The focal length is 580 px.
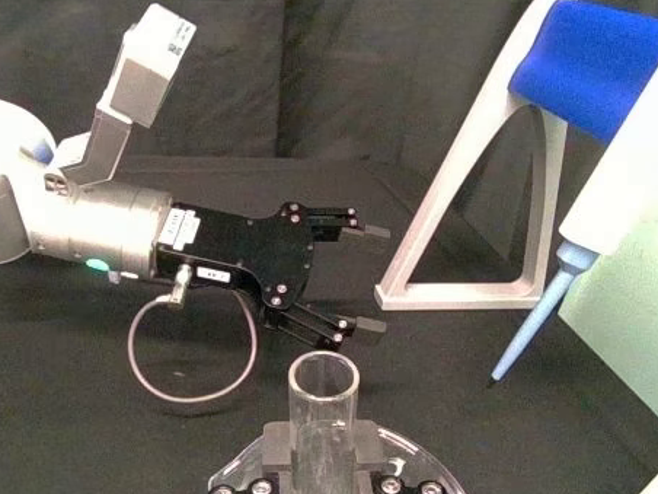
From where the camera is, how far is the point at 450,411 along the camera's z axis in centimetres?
43.6

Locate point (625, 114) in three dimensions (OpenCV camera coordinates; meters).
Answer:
(0.166, -0.075, 0.338)

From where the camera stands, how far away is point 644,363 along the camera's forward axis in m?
0.839

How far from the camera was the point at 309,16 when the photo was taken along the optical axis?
0.737 meters

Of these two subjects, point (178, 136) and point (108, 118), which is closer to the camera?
point (108, 118)

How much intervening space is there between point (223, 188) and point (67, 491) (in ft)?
1.460

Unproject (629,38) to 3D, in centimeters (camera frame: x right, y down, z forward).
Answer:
(17.5, -12.2, 35.1)

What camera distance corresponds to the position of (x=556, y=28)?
40.8cm

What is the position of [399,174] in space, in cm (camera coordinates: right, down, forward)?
(9.8, -10.2, 82.2)

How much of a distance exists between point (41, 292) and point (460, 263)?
1.362ft

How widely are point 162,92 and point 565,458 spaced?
36.1 cm

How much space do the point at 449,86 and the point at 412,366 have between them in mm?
475

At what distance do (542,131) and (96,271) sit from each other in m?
0.400

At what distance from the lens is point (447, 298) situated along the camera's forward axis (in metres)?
0.547

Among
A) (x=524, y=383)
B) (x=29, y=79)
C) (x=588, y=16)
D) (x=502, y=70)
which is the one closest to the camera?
(x=588, y=16)

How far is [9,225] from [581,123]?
362mm

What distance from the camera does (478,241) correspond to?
0.672 meters

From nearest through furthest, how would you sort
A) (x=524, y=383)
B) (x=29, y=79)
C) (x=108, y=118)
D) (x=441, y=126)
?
(x=108, y=118), (x=524, y=383), (x=29, y=79), (x=441, y=126)

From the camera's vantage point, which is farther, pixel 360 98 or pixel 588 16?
pixel 360 98

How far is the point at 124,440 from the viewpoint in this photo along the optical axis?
0.355 m

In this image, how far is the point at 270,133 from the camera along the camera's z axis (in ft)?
2.608

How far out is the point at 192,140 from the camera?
77.6cm
